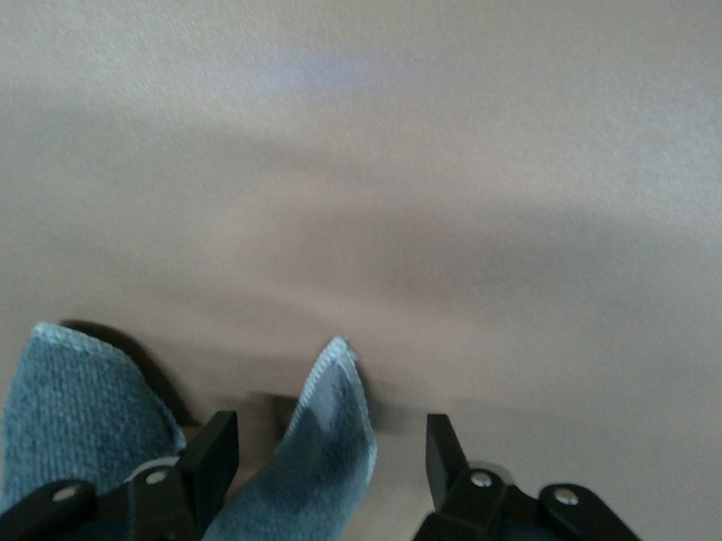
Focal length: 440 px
<question>How much should the end effector move right or left, up or down, and forward or back to get to the towel at (x=335, y=424)?</question>
<answer>0.1 cm right / 0.5 cm up / 0.5 cm back</answer>
